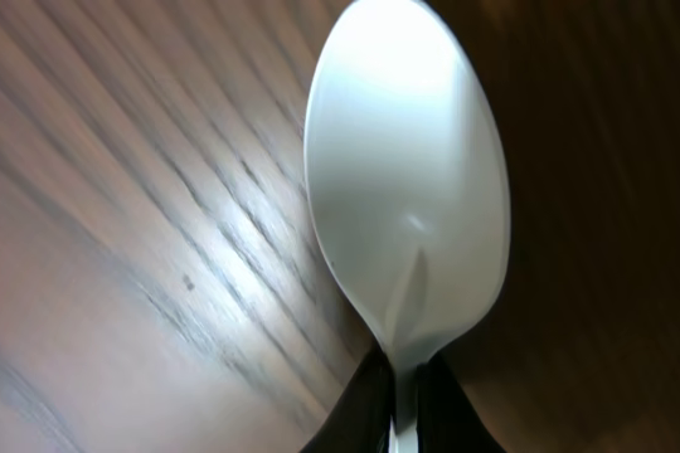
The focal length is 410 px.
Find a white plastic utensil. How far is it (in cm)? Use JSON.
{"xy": [406, 165], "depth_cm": 7.7}
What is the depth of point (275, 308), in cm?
9.0
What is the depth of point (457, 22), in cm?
7.0
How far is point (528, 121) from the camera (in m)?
0.077
